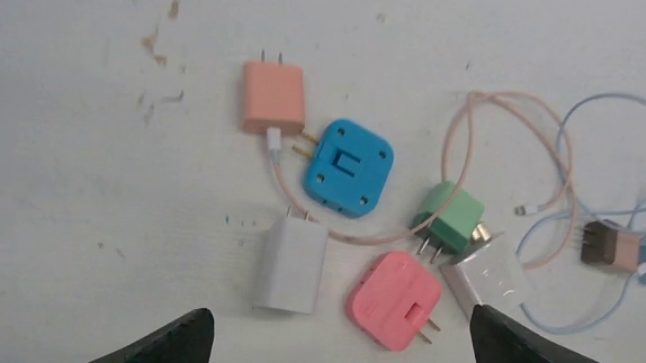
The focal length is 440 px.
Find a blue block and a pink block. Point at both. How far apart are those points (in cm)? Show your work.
Blue block: pixel (349, 168), depth ≈ 32.1 cm
Pink block: pixel (394, 299), depth ≈ 31.8 cm
Offset across the image ≈ 10.1 cm
Depth offset = 32.1 - 31.8 = 0.3 cm
Distance = √(offset across the image² + depth offset²) = √(10.1² + 0.3²) = 10.1 cm
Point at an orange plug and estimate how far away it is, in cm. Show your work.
Position in the image: (272, 97)
Opposite edges: (273, 63), (273, 127)
Apparent size = 127 - 63 = 64 px
Real size ≈ 4.5 cm
Depth = focal length · real size / apparent size = 440 · 4.5 / 64 = 30.9 cm
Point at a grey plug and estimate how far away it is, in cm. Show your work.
Position in the image: (290, 265)
Opposite edges: (282, 310), (299, 218)
Apparent size = √((299 - 282)² + (310 - 218)²) = 94 px
Real size ≈ 5.5 cm
Depth = focal length · real size / apparent size = 440 · 5.5 / 94 = 25.7 cm
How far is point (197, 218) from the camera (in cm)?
29.2
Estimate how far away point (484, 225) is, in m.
0.364
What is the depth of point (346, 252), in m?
0.327
